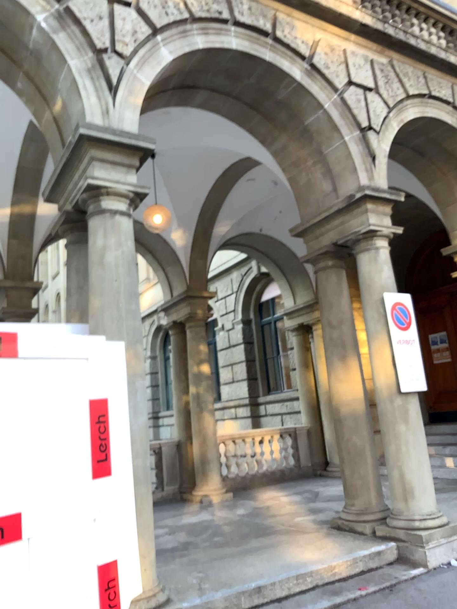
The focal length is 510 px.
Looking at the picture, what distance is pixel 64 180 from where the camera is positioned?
452 cm

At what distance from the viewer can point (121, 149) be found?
398 centimetres

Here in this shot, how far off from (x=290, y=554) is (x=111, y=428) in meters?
2.32

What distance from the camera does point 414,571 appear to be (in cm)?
450

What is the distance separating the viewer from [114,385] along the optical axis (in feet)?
11.3

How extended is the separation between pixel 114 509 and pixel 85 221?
209cm

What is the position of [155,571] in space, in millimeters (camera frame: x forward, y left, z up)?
(4199, 597, -2243)

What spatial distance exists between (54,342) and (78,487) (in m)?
0.89

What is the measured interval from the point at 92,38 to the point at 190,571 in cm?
445

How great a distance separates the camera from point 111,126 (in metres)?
4.05

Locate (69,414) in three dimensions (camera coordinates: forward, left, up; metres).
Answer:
(3.18, 0.98, -0.72)

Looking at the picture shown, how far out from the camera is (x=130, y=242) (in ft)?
13.0

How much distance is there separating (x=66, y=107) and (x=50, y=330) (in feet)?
7.84

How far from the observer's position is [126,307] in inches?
150

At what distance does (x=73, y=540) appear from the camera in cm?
300

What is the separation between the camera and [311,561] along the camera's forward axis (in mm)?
4422

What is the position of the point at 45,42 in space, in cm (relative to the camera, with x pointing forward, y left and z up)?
(420, 150, 210)
